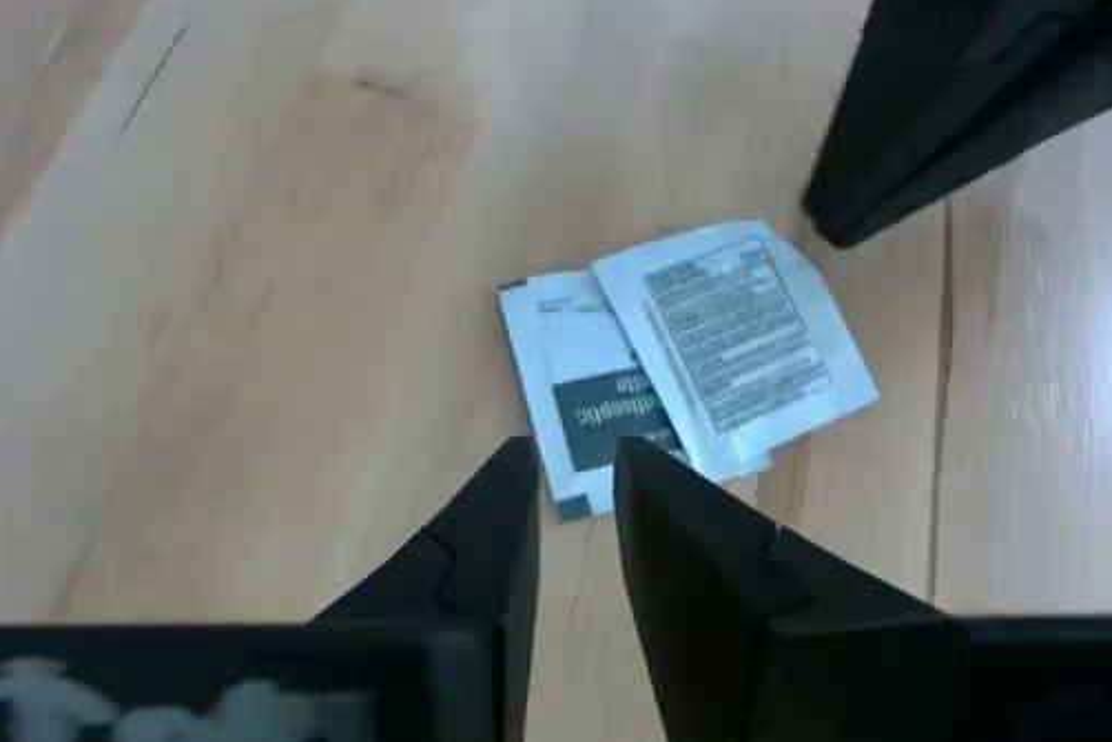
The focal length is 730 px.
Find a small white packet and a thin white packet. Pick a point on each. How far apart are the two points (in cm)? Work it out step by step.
Small white packet: at (721, 300), depth ≈ 17.9 cm
Thin white packet: at (594, 402), depth ≈ 16.5 cm
Difference in the image plane ≈ 4.1 cm
Depth difference = 17.9 - 16.5 = 1.4 cm
Distance = √(difference in the image plane² + depth difference²) = √(4.1² + 1.4²) = 4.3 cm
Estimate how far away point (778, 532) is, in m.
0.074
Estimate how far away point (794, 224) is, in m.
0.191
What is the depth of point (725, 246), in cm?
18.5
